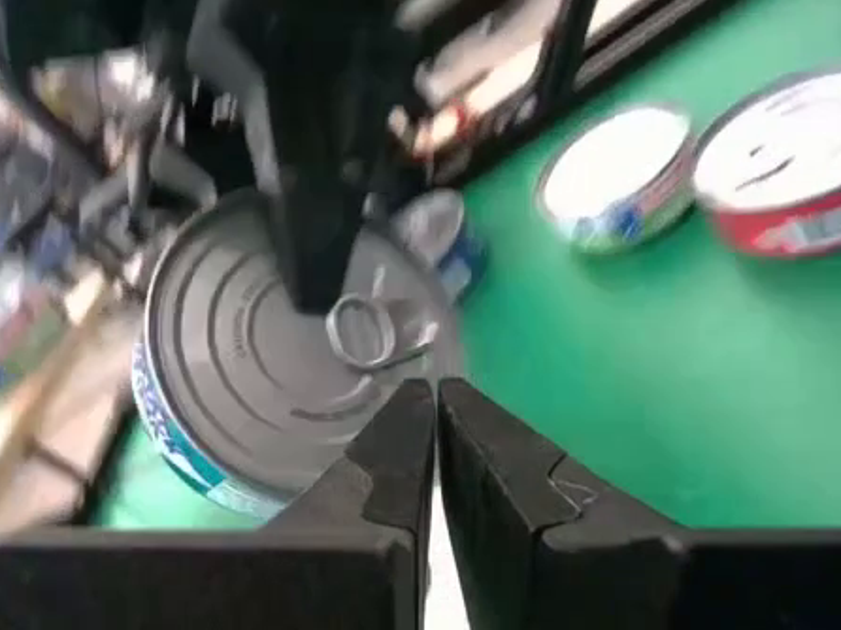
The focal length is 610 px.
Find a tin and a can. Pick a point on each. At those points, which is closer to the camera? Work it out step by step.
Tin: at (263, 381), depth: about 14.8 cm
Can: at (819, 161), depth: about 23.5 cm
Depths: 14.8 < 23.5
Closer: tin
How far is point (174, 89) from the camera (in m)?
0.204
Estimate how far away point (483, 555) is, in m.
0.074
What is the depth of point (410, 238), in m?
0.417
